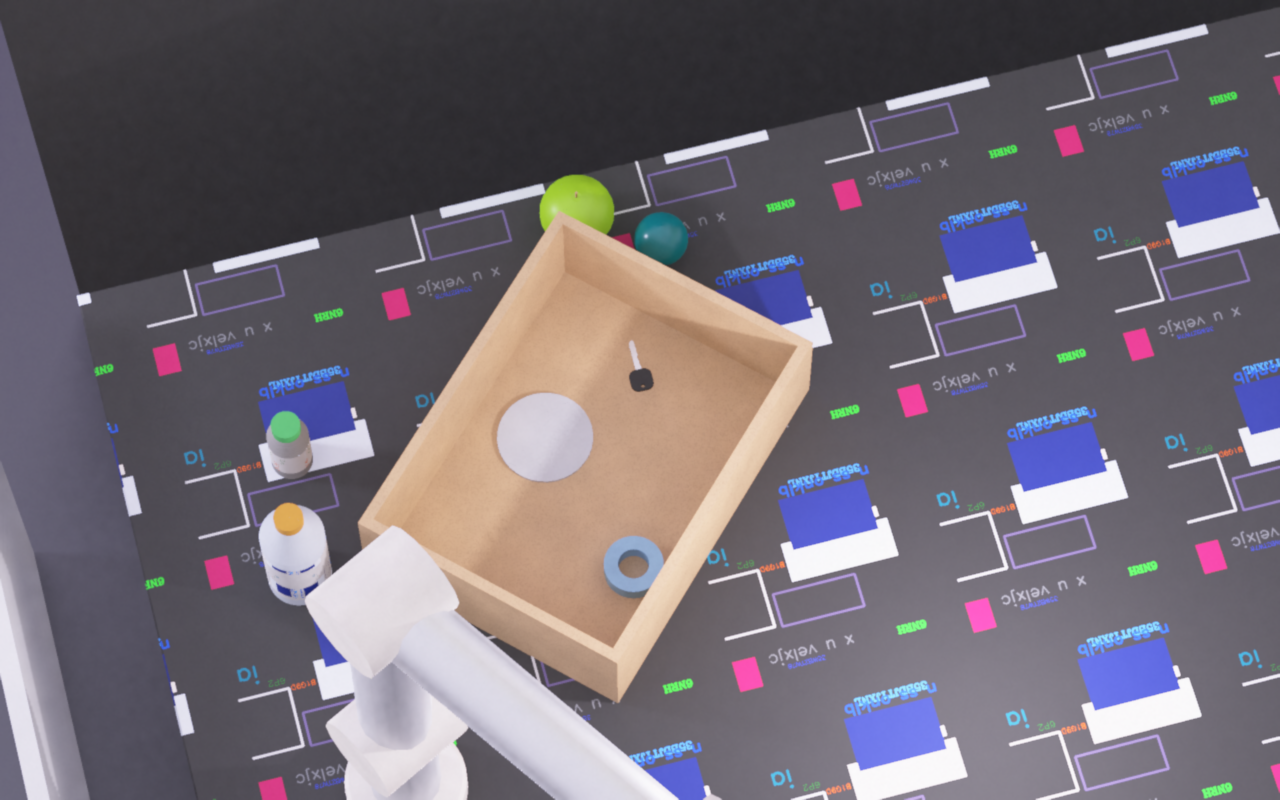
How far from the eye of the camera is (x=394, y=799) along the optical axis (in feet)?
14.045

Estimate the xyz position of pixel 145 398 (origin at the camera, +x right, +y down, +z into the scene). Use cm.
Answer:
(-51.7, -0.2, 453.3)

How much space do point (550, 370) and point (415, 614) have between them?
0.764 m

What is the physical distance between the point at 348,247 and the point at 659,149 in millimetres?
812

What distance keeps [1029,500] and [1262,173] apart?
459 mm

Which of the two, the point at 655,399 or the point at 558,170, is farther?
the point at 558,170

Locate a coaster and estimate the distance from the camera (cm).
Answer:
(545, 437), 450.7 cm

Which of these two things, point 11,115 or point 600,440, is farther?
point 11,115

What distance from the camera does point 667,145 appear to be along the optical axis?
17.465ft

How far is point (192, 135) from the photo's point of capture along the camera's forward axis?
4975 millimetres

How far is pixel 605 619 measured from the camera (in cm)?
443.2

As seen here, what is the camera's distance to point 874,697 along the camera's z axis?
440.1 cm

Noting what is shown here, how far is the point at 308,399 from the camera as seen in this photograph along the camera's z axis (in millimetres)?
4532

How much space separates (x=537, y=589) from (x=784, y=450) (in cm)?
29.9

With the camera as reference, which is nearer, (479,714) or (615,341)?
(479,714)

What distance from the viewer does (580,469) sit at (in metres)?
4.497

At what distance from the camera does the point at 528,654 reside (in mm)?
4420

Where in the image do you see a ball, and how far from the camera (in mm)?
[661,237], 4545 mm

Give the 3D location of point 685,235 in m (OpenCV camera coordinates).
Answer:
(0.048, -0.173, 4.561)
